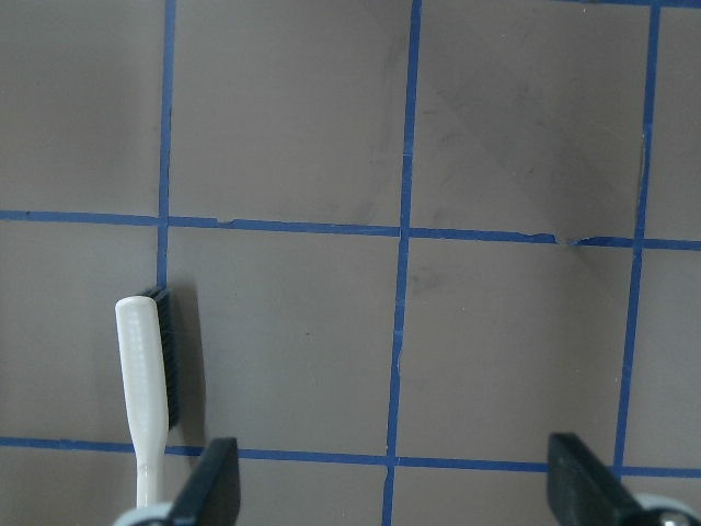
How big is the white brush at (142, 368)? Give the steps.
Real span: about 19.5 cm
Endpoints: (135, 296), (157, 502)
Apparent span = sqrt((157 - 135)^2 + (502 - 296)^2) = 207 px
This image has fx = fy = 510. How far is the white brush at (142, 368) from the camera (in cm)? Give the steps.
Depth = focal length * real span / apparent span = 510 * 19.5 / 207 = 48.0 cm
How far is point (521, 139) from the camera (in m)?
0.505
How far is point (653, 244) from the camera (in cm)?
51.1
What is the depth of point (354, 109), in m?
0.503
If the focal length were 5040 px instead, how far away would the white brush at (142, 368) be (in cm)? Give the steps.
Depth = focal length * real span / apparent span = 5040 * 19.5 / 207 = 474.8 cm
